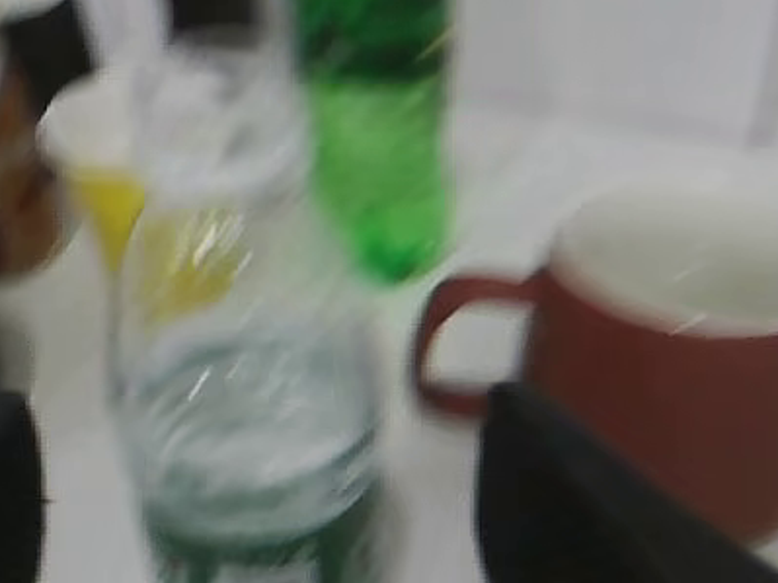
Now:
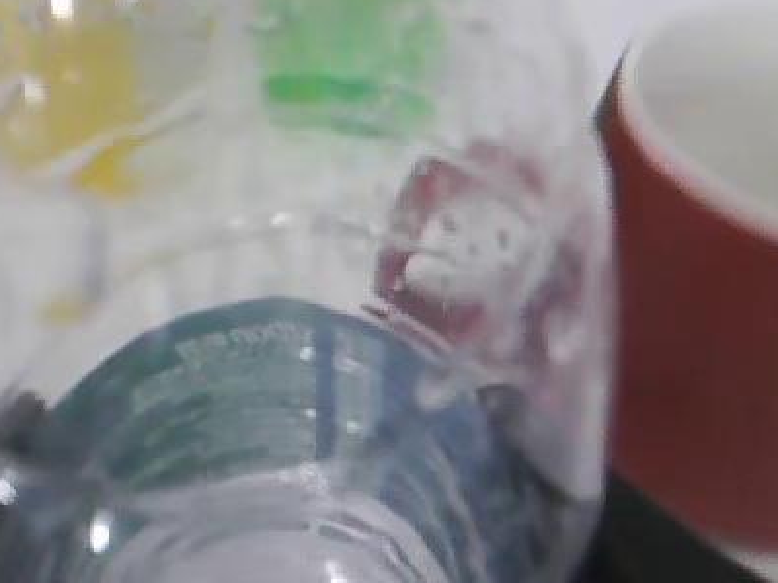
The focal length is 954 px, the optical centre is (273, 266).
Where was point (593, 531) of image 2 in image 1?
on the gripper
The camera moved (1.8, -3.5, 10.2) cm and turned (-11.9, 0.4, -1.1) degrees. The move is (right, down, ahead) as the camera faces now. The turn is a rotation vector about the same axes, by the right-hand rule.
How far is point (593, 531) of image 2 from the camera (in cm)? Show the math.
Same point in image 1: it moves with the camera, so can't triangulate
Depth ≈ 8.7 cm
